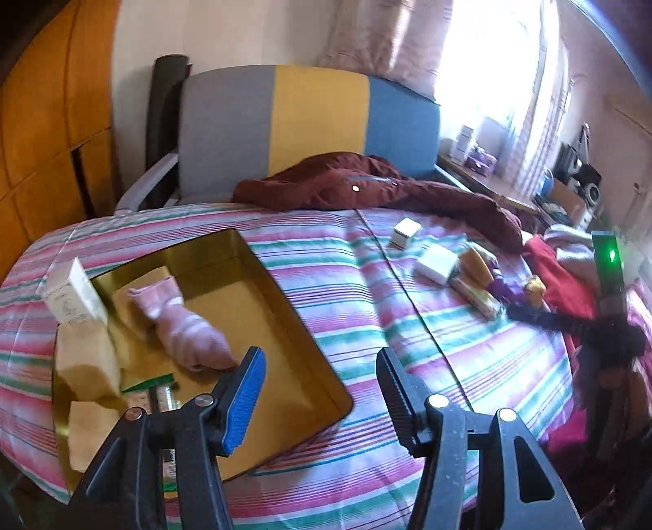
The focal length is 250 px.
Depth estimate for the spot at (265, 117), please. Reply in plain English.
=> The spot at (265, 117) lies at roughly 0.776 m from the camera.
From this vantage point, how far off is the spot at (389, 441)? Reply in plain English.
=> Relative to the camera, the spot at (389, 441) sits at a depth of 0.196 m.
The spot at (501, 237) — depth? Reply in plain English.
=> Measured from the camera, the spot at (501, 237) is 0.506 m away.
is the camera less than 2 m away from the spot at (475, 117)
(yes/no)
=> Yes
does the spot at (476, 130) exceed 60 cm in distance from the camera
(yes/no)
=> Yes
